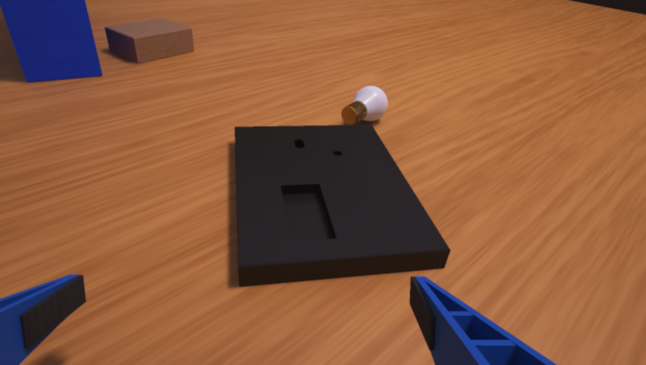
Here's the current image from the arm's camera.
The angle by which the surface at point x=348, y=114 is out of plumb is 0 deg.
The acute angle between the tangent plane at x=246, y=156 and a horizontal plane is 0 deg.
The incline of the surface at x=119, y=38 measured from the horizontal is 90 deg.
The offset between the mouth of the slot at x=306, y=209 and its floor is 0.5 centimeters.
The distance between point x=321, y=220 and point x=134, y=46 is 24.0 centimeters.
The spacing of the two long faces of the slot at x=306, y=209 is 1.8 centimeters.
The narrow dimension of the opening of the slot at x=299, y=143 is 0.5 centimeters.
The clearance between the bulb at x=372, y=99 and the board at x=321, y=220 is 0.6 centimeters.
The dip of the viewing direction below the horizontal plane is 34 deg.
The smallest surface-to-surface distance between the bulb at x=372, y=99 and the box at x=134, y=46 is 17.4 centimeters.
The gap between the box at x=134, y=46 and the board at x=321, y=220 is 15.2 centimeters.
